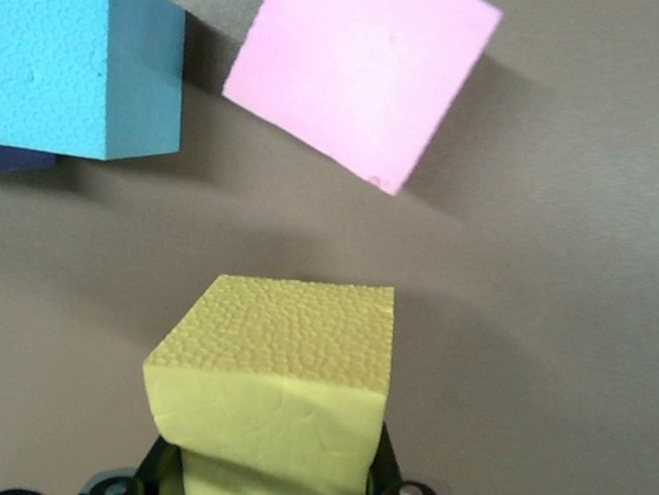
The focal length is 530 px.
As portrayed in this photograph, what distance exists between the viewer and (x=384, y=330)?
148mm

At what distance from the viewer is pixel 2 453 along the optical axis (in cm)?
27.9

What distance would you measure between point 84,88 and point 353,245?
4.77 inches

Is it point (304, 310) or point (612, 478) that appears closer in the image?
point (304, 310)

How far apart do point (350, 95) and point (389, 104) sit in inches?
0.48

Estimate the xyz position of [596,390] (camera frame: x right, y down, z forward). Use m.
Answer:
(0.118, 0.063, 0.233)

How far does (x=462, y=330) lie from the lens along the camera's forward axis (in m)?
0.234

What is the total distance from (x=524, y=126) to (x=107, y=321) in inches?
8.26

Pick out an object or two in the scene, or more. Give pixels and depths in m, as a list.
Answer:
- yellow cube [272, 401]: 0.123 m

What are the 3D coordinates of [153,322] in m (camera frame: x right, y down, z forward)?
(-0.086, 0.037, 0.250)

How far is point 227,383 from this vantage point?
123 mm

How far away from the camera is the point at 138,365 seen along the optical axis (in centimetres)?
25.7

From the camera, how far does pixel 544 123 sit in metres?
0.212

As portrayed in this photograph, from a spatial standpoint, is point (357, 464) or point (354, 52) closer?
point (357, 464)

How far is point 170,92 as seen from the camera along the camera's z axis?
21.4 cm

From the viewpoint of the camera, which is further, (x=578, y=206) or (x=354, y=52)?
(x=578, y=206)

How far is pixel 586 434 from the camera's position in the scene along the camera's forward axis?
0.238m

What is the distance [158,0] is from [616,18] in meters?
0.170
